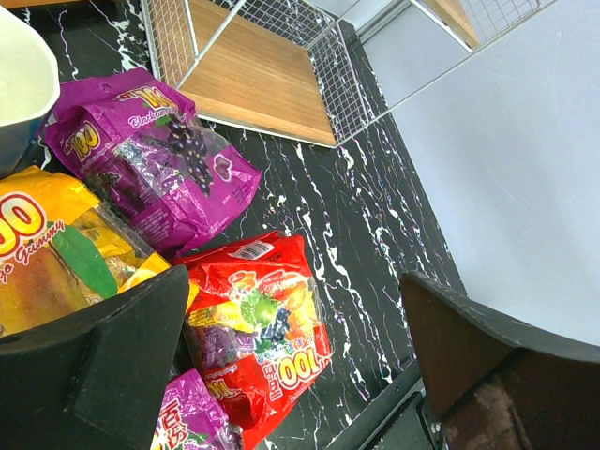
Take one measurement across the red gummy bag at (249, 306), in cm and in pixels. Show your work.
Actual size ≈ 16.2 cm
Edge pixels: (232, 243), (280, 421)
Size in pixels = sqrt((280 - 232)^2 + (421 - 243)^2) = 184 px
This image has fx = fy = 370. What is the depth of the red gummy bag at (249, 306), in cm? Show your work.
Distance from the camera = focal length * actual size / size in pixels = 370 * 16.2 / 184 = 32.6 cm
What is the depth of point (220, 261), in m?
0.31
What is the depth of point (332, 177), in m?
0.58
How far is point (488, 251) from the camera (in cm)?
79.9
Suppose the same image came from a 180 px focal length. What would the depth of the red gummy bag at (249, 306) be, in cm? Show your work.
Distance from the camera = focal length * actual size / size in pixels = 180 * 16.2 / 184 = 15.8 cm
